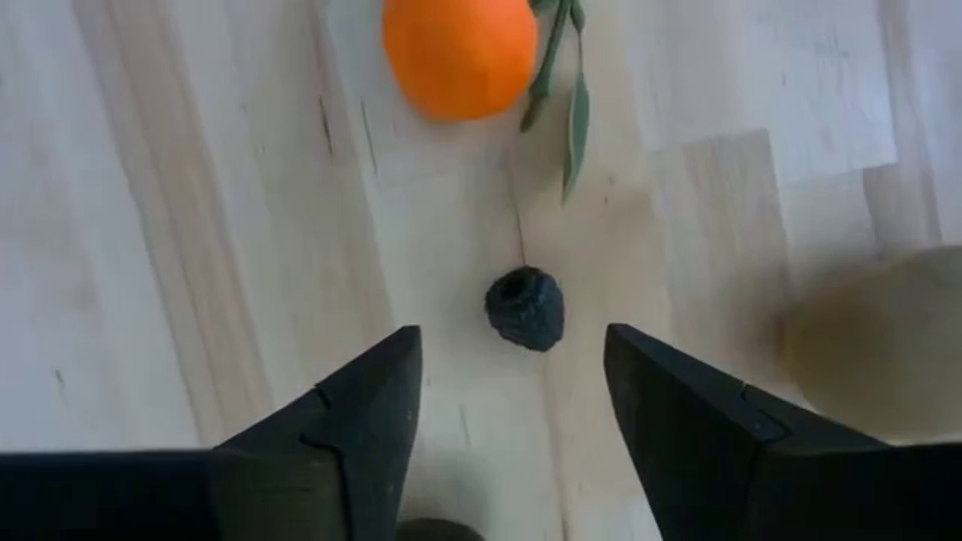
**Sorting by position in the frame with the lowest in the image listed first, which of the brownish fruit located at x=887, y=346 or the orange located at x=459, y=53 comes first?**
the brownish fruit

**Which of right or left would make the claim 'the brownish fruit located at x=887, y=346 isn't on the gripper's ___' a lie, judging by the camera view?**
right

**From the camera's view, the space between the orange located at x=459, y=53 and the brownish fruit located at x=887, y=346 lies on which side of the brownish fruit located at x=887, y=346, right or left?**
left

